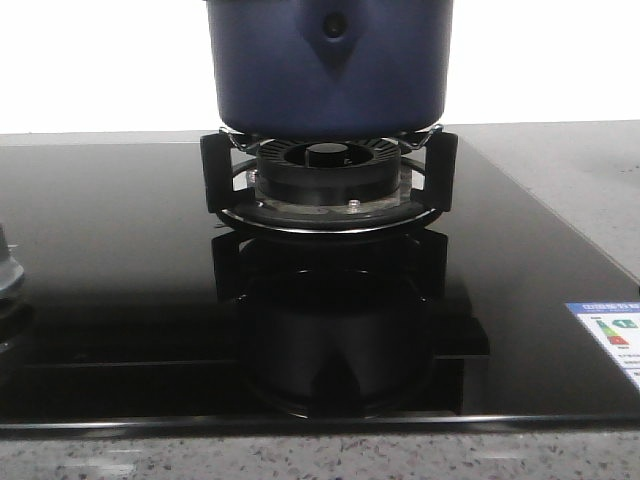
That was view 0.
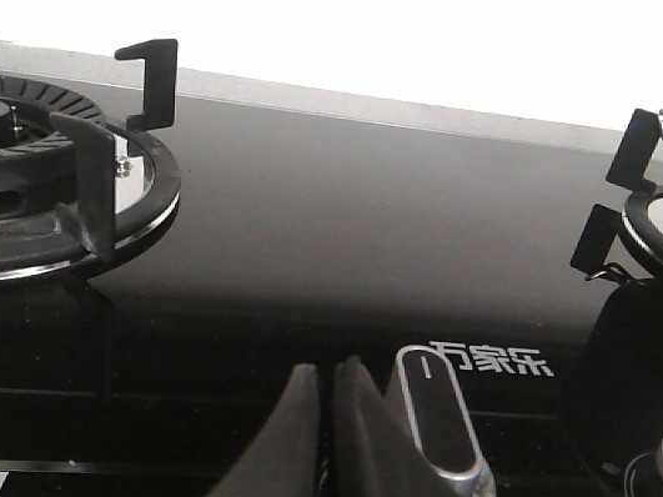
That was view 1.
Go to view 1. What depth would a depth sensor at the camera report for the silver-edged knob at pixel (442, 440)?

Depth: 14.9 cm.

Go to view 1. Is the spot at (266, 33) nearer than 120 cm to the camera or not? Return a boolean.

True

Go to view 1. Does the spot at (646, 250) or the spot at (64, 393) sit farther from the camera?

My answer is the spot at (646, 250).

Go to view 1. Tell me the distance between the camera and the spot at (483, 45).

It's about 54.0 cm away.

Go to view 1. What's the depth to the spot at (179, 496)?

Somewhere near 17.2 cm.

